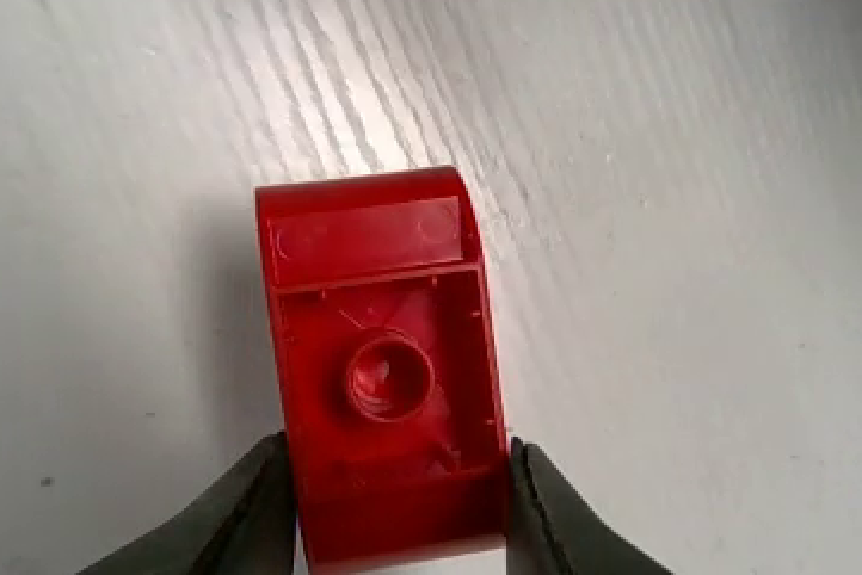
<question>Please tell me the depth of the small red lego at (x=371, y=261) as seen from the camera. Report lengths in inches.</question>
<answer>5.5 inches</answer>
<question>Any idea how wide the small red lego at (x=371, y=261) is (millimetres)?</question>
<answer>33 millimetres</answer>
